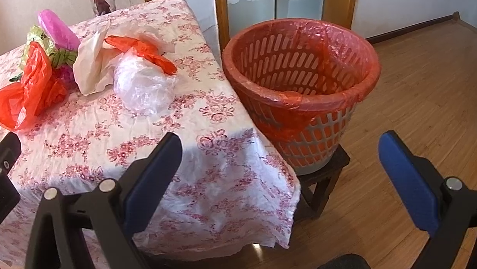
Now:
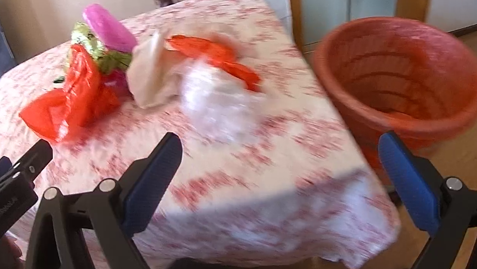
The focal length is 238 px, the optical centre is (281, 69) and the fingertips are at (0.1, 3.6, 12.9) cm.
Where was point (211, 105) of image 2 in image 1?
[136, 85]
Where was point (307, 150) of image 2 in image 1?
[208, 117]
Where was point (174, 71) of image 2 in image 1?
[110, 64]
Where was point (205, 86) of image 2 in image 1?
[132, 71]
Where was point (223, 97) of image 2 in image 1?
[146, 79]
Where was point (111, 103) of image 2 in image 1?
[60, 93]
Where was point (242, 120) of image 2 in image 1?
[160, 96]
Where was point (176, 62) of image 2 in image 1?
[111, 58]
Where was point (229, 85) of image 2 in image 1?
[150, 70]
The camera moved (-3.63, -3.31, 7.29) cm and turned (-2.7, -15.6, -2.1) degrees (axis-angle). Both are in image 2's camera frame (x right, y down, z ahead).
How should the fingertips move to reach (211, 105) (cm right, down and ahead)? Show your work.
In image 1: (136, 85)
Lens distortion: noticeable, but triangulation still works here
Without the rotation = (136, 85) rotated by (2.7, 15.6, 2.1) degrees = (214, 69)
Shift in y = 69 - 105 = -36 px
Pixels from centre = 69 - 69 = 0 px
Depth = (focal length * move down - pixels from centre * move ahead) / shift = (238 * (-3.31) - 0 * 7.29) / (-36) = (-787.78 - 0) / (-36) = -787.78 / (-36) = 21.9 cm
Right of the camera ~ -6.7 cm
Down from the camera ~ 3.4 cm
Offset = (right, down, depth) - fingertips = (-6.7, 3.4, 21.9) - (0.1, 3.6, 12.9) = (-6.8, -0.2, 9.0) cm
Between the fingers? no
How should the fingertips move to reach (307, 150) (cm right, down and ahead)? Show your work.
In image 1: (208, 117)
Lens distortion: small
Without the rotation = (208, 117) rotated by (2.7, 15.6, 2.1) degrees = (274, 102)
Shift in y = 102 - 150 = -48 px
Pixels from centre = 102 - 69 = 33 px
Depth = (focal length * move down - pixels from centre * move ahead) / shift = (238 * (-3.31) - 33 * 7.29) / (-48) = (-787.78 - 240.57) / (-48) = -1028.35 / (-48) = 21.4 cm
Right of the camera ~ 2.4 cm
Down from the camera ~ 7.7 cm
Offset = (right, down, depth) - fingertips = (2.4, 7.7, 21.4) - (0.1, 3.6, 12.9) = (2.3, 4.1, 8.5) cm
Between the fingers? no
